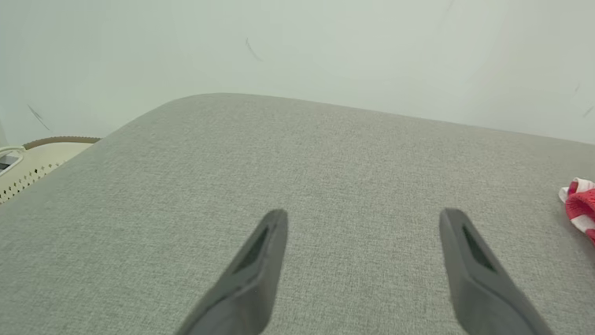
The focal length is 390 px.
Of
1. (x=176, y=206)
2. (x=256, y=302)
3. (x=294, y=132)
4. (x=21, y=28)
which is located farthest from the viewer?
(x=21, y=28)

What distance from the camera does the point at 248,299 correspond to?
81 mm

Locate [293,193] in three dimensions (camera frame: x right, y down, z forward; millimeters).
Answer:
(-3, 20, 300)

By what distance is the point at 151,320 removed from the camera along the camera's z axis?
0.704 feet

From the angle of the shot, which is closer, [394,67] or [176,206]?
[176,206]

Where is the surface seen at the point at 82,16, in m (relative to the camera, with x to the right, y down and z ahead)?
(-0.359, -0.253, 0.700)

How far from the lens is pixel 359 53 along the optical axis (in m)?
0.609

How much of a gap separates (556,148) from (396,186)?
0.752 feet

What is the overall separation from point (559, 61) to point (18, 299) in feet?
2.221

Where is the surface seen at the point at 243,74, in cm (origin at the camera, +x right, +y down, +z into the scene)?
(-9.0, -15.6, 67.3)

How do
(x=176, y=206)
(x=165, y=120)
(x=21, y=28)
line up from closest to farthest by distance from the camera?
(x=176, y=206) → (x=165, y=120) → (x=21, y=28)

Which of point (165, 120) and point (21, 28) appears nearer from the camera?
point (165, 120)

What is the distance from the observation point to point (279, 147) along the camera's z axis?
1.215 ft

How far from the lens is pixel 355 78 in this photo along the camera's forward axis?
0.628 meters

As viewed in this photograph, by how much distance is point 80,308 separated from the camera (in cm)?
22.5

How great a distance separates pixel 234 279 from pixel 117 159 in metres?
0.321

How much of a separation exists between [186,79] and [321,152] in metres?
0.428

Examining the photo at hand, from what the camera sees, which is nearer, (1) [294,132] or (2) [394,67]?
(1) [294,132]

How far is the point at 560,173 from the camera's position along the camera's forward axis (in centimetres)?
33.0

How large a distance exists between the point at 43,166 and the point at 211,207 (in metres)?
0.669

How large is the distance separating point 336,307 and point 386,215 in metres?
0.087

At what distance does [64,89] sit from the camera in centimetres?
77.1

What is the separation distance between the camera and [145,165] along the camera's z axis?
352 mm
